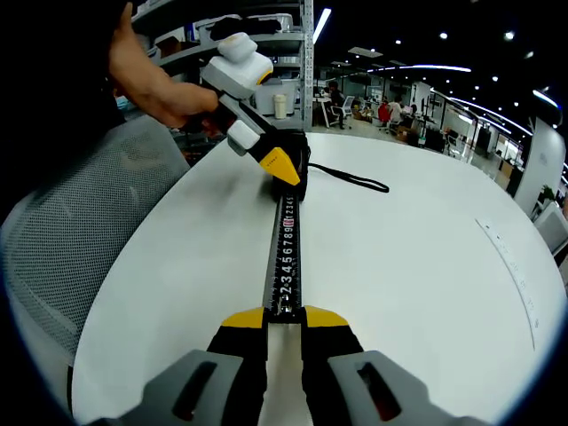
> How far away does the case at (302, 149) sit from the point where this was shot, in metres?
Depth: 0.223 m.
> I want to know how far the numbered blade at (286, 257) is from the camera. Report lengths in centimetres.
I'd estimate 14.9 cm.
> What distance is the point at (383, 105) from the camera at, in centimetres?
It's 377.4 cm away.
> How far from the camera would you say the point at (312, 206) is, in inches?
About 9.7 in from the camera.
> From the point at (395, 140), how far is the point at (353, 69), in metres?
Straight line: 2.842 m.
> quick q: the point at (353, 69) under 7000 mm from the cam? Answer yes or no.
yes
